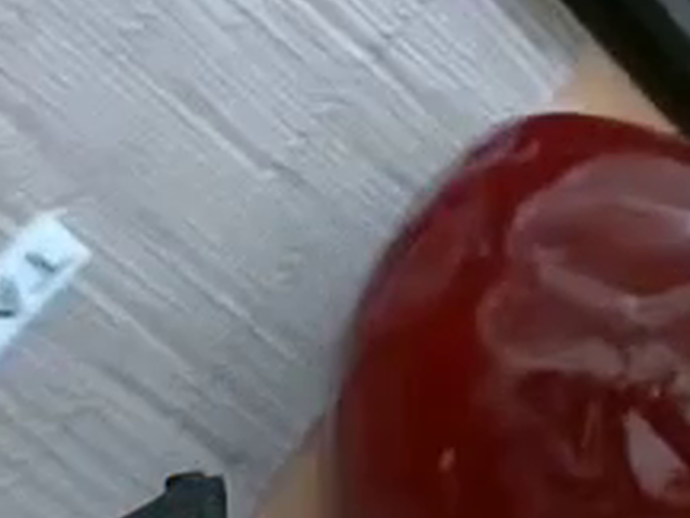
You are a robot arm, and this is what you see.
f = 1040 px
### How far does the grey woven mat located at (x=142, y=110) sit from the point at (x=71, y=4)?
~18 mm

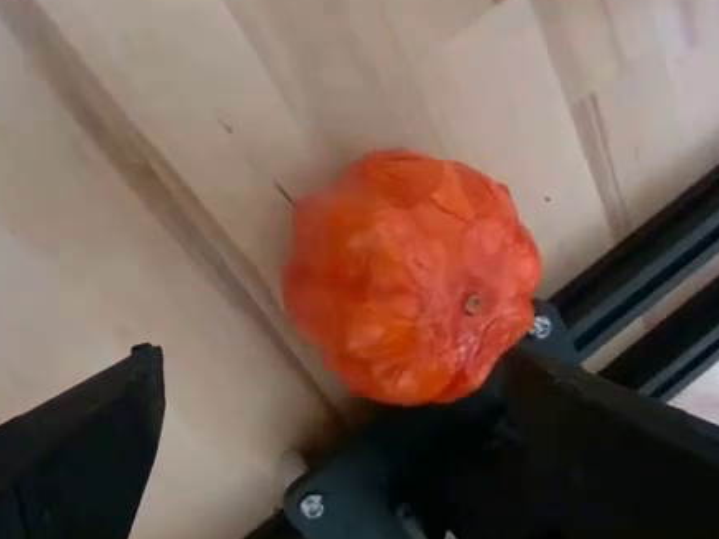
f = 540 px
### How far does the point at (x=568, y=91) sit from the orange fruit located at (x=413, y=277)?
~117 mm

